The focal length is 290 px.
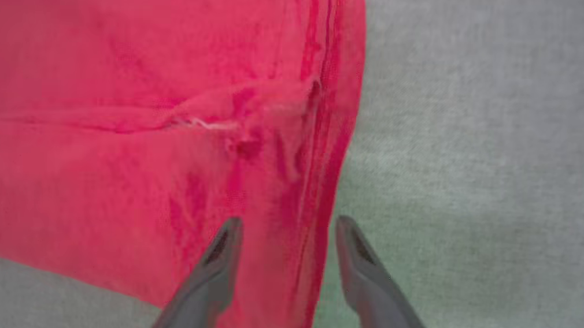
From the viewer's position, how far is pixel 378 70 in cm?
13.9

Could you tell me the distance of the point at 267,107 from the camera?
0.129m

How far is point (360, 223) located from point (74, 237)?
0.146 m

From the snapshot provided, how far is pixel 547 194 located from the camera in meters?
0.128

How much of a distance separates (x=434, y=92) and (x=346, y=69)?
43 mm

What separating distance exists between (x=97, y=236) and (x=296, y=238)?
10.4 centimetres

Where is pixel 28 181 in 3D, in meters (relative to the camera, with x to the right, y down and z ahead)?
(-0.140, 0.009, 0.143)

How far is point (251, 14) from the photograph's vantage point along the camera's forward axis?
14.7cm

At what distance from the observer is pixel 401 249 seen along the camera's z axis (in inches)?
5.12

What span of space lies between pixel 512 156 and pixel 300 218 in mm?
100

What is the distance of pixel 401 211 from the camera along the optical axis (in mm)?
132

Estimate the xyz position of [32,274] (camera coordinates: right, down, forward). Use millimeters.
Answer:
(-145, 62, 147)

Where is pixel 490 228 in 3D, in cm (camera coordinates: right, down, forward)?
(8.8, 2.9, 12.8)

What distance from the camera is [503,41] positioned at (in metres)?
0.139

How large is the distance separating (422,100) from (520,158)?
5.0 cm

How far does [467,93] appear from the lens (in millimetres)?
136

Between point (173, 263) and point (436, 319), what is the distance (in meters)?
0.125

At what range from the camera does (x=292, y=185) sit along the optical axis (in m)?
0.130
